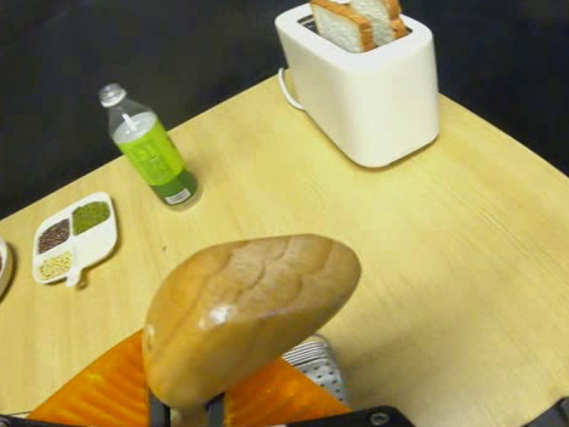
Which one is more distant from the lens: the green bottle @ <152, 149> or the white toaster @ <366, 83>? Answer: The green bottle lies farther out.
is the wooden spoon @ <245, 313> more distant from the lens than the wooden table @ <494, 277>
Return a boolean. Answer: False
Estimate the distance between the camera and the chopstick holder @ <318, 362>. Use metres. Answer: 0.296 m from the camera.
